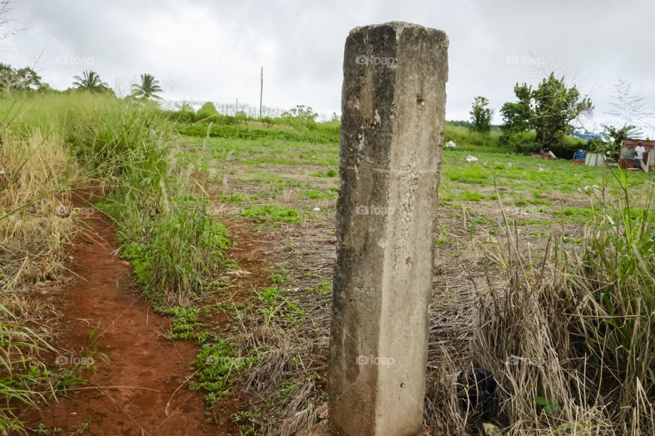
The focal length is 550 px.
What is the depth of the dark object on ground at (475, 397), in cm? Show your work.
Endpoints: (479, 367), (479, 419)
True span: about 28.2 cm
Span in pixels = 419 - 367 = 52 px
Depth = focal length * true span / span in pixels = 550 * 28.2 / 52 = 298.3 cm
